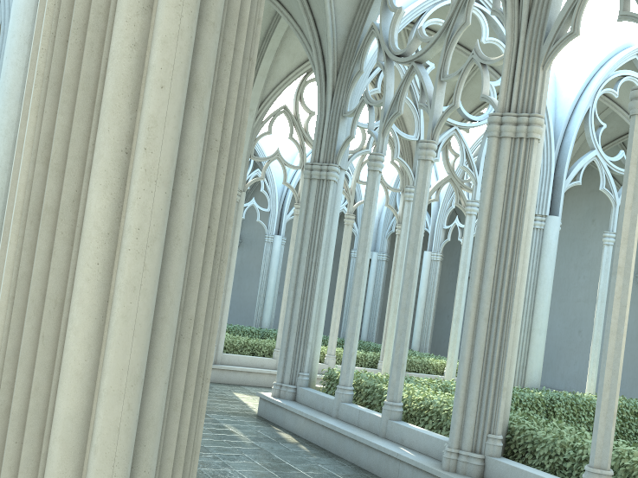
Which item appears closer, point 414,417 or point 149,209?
point 149,209

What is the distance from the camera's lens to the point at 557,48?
784 centimetres

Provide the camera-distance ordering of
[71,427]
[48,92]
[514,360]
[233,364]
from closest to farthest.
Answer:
[71,427], [48,92], [514,360], [233,364]

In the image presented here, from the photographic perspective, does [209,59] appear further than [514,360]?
No

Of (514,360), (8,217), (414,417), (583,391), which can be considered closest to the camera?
(8,217)

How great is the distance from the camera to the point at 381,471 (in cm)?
864

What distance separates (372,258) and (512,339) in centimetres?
1936

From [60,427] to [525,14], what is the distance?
7124mm

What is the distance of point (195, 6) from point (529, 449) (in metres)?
6.42

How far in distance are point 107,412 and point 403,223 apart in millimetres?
10927

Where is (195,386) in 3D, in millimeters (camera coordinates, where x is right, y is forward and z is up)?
(-418, 2577, -500)

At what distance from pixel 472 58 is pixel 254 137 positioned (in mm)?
8229

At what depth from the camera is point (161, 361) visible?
236cm

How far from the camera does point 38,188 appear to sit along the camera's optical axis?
2379mm

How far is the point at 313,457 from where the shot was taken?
30.3 ft

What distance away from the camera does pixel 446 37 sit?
970cm

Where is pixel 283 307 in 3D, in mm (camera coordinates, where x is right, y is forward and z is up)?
(-783, 16914, -1514)

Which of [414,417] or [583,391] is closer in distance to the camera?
[414,417]

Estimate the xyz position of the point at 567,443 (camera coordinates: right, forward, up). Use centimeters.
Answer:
(235, 716, -194)

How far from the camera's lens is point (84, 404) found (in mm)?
2250

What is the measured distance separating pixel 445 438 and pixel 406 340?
144 cm

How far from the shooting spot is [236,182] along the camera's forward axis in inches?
106

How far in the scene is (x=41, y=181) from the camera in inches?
93.9
